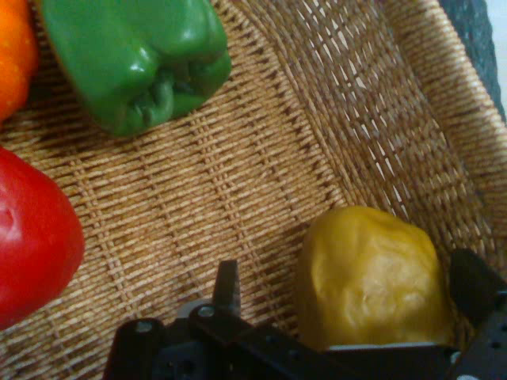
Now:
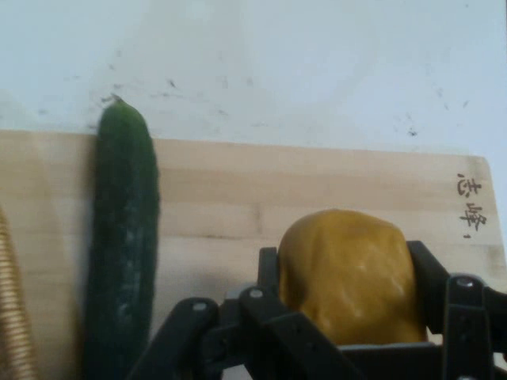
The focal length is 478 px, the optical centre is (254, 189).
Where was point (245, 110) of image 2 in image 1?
out of view
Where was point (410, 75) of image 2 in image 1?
out of view
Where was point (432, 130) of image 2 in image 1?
out of view
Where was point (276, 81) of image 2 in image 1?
out of view
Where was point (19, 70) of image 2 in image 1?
out of view
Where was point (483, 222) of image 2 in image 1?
out of view
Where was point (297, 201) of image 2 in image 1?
out of view
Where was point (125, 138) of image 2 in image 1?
out of view
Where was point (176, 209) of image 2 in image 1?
out of view
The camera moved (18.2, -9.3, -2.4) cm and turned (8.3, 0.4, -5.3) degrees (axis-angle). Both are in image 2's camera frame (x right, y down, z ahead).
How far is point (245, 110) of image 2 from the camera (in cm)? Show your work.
In image 1: out of view, so can't triangulate
Estimated depth ≈ 35.2 cm
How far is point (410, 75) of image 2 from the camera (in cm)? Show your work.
In image 1: out of view, so can't triangulate
Estimated depth ≈ 38.5 cm
